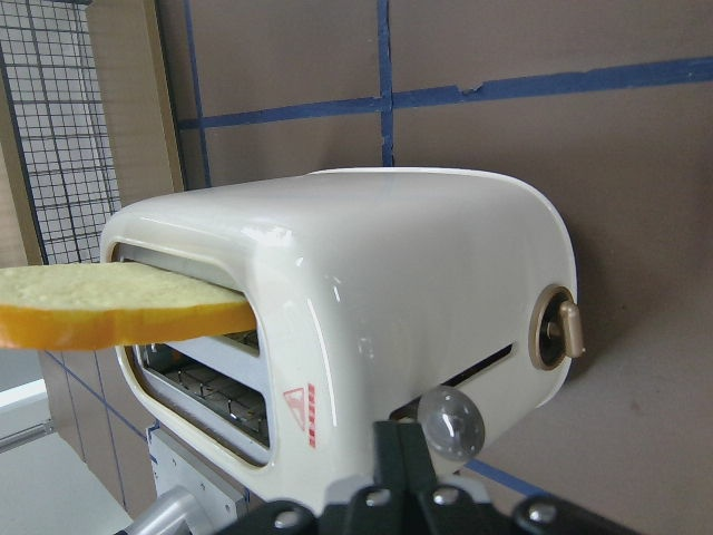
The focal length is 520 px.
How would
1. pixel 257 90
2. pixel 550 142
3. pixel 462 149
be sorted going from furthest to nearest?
pixel 257 90, pixel 462 149, pixel 550 142

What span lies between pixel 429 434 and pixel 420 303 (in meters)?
0.04

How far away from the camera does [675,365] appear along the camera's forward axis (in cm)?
24.3

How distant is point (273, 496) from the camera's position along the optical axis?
21.2cm

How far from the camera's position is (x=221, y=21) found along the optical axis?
1.449 feet

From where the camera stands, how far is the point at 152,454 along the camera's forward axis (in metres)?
0.78

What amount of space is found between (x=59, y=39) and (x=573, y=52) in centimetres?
65.8

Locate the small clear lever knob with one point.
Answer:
(451, 425)

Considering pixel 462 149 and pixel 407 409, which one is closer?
pixel 407 409

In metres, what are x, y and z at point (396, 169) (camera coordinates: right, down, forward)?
(0.023, -0.060, 0.318)

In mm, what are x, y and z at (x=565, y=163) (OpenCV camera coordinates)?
(104, -52, 260)

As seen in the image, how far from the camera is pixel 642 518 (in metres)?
0.27

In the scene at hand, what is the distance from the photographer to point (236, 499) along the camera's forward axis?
612mm

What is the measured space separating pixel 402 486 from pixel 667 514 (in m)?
0.22

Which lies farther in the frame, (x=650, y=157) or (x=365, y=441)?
(x=650, y=157)

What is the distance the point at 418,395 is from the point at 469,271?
5.4 centimetres

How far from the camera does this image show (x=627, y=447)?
26.9 cm

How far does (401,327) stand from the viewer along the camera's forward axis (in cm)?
17.6
